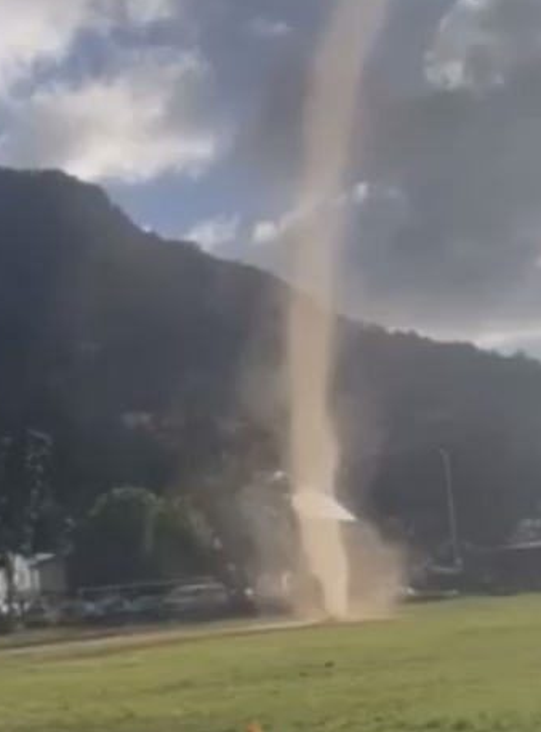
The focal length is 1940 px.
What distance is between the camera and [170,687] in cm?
2312

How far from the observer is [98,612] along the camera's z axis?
6628 centimetres

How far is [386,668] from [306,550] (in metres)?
42.5

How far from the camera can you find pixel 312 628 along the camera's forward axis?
41814 millimetres

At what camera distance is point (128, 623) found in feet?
189

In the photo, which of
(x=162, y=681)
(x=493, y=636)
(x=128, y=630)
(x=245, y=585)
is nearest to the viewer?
(x=162, y=681)

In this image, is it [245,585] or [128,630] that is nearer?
[128,630]

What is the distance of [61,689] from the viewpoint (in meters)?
24.6

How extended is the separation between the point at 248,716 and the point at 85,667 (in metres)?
13.2

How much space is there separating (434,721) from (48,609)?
59001 mm

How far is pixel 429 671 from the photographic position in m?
22.6

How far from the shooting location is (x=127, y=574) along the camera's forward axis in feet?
261

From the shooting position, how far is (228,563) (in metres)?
66.4

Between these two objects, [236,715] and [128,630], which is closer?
[236,715]

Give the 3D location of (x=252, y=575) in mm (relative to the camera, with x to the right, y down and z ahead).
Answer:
(-617, 7013, 64606)

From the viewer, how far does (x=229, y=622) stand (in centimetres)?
5250

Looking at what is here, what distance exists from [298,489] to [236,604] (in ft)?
48.6

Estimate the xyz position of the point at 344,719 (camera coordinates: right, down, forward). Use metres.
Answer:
(0.66, 3.14, 17.06)

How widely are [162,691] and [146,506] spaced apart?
55.6 m

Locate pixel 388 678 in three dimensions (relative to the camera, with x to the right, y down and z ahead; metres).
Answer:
(1.35, 3.57, 22.05)

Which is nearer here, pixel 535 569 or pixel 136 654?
pixel 136 654

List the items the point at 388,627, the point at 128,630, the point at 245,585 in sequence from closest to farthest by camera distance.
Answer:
the point at 388,627
the point at 128,630
the point at 245,585

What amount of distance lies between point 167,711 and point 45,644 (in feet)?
88.3
